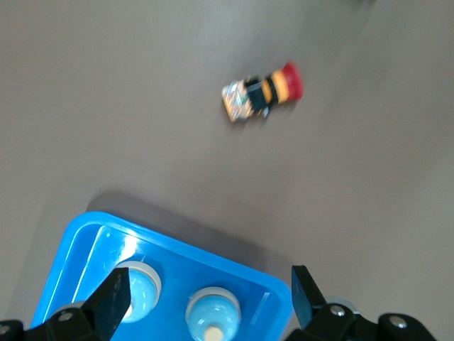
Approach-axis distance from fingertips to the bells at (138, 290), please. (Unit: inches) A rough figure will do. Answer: 4 in
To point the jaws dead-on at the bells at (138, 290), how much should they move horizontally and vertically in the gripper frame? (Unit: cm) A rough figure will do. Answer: 8 cm to the left, 8 cm down
